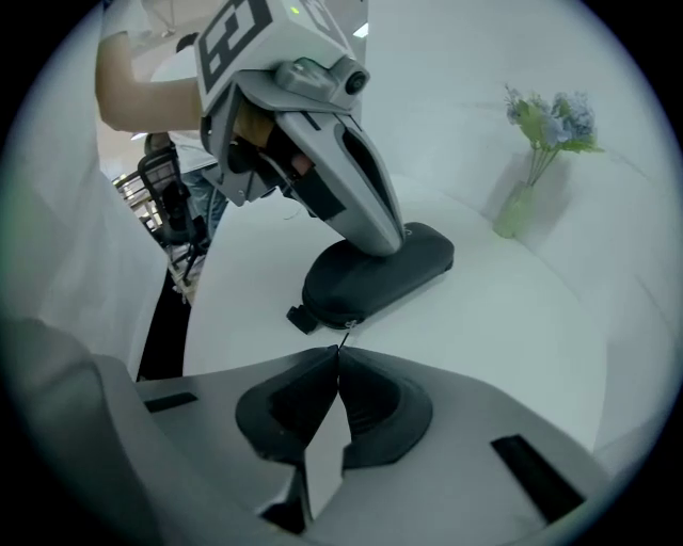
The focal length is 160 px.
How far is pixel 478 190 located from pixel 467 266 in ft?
0.978

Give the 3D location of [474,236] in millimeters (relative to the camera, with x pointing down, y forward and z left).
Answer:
(-63, 254, -255)

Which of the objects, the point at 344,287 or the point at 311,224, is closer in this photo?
the point at 344,287

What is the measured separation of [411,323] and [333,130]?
0.170 m

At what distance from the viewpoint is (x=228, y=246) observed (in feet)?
0.690

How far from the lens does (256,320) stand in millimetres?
134

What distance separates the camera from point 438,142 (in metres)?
0.378

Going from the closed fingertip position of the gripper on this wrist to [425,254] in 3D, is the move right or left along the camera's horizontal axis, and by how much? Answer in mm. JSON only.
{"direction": "right", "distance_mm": 80}

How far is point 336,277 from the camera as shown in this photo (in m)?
0.121

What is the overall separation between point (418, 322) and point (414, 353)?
31 millimetres

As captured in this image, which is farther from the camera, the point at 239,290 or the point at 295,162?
the point at 239,290

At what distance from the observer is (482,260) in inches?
8.05

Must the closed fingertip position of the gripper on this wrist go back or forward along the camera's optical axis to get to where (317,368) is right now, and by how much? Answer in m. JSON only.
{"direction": "back", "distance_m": 0.046}

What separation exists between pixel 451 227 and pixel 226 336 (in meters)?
0.378

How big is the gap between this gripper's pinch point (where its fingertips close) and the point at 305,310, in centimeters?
3.4

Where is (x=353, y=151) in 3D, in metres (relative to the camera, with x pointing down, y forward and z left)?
(-0.098, 0.117, -0.011)

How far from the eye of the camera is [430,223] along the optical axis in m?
0.276

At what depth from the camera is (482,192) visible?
1.023 ft

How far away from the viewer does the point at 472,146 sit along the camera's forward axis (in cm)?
29.0

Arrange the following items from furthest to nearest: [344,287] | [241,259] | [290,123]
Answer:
[241,259] > [344,287] > [290,123]

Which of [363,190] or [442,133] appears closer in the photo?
[363,190]

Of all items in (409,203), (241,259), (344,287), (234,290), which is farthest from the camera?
(409,203)

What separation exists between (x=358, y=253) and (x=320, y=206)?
0.045 metres

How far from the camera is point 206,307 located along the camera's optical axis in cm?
13.8

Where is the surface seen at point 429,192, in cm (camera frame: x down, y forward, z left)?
(-22.8, 41.7, -26.3)

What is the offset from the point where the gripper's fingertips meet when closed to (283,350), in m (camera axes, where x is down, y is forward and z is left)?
(0.012, 0.011, 0.040)

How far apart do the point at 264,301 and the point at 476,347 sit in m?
0.210
